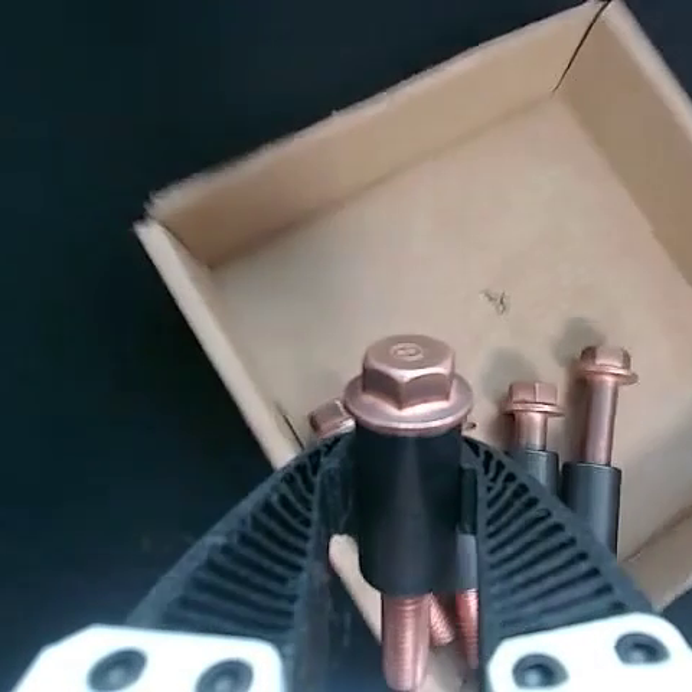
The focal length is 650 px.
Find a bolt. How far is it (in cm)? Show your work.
Pixel: (603, 366)
Edges: (603, 347), (611, 450)
Apparent span = sqrt((611 - 603)^2 + (450 - 347)^2) = 103 px
Physical span ≈ 3.4 cm
Distance = focal length * physical span / apparent span = 650 * 3.4 / 103 = 21.5 cm
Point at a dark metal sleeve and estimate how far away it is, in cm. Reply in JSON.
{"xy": [591, 486], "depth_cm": 20.5}
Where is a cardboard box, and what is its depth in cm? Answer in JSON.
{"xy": [534, 202], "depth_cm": 24.4}
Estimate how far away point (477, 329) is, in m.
0.23
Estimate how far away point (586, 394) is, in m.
0.23
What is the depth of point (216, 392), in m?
0.22
